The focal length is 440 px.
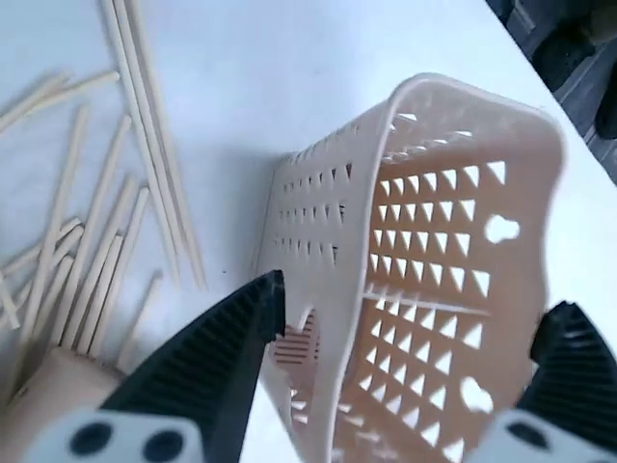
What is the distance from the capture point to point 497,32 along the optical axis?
345mm

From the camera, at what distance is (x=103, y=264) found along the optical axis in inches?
10.10

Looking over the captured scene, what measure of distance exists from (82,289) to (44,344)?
35mm

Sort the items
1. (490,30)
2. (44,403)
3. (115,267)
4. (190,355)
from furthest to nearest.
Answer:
(490,30) → (115,267) → (44,403) → (190,355)

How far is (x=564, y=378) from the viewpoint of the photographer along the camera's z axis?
0.089 meters

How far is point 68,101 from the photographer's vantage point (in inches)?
10.00

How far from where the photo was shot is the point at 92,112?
25.7cm

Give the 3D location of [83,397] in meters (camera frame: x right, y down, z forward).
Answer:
(-0.104, 0.082, 0.208)

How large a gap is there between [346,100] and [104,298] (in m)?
0.202

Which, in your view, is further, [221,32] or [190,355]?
[221,32]

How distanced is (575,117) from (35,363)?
140.6 centimetres

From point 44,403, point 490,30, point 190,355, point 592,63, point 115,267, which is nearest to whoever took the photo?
point 190,355

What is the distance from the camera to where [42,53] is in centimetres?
25.1

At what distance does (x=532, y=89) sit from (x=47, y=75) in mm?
346

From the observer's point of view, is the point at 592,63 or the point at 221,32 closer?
the point at 221,32

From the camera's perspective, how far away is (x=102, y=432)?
7.3 cm

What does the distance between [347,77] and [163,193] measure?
0.489 ft

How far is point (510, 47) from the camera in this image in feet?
1.142

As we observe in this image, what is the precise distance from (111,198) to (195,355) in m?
0.190

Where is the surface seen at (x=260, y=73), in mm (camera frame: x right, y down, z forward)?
(-28, -100, 290)

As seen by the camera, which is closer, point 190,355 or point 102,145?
point 190,355

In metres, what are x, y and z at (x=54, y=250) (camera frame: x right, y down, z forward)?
(-0.140, 0.014, 0.247)

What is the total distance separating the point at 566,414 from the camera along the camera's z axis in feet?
0.263
